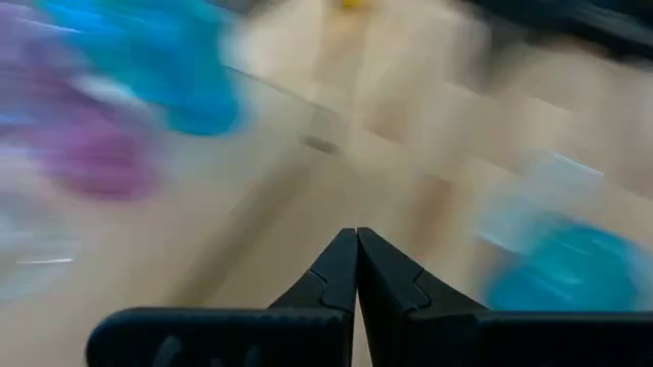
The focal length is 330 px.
Please tell me the depth of the surface at 560,185 as seen from the camera. Answer: Roughly 337 mm from the viewpoint.
For this image, determine the depth of the surface at 421,71. Answer: Roughly 432 mm.
What's the difference between how far the surface at 197,159 is and how far the surface at 102,307 is from the camera? Answer: by 69 mm
distance camera the surface at 430,39 Answer: Around 479 mm.
Please tell me the depth of the surface at 490,122 as seen from the camera. Answer: 383 mm from the camera.
Estimate the distance from the camera to the surface at 102,145. Answer: 260 mm from the camera.
distance the surface at 490,122 and the surface at 102,307 Answer: Roughly 402 mm in a straight line.
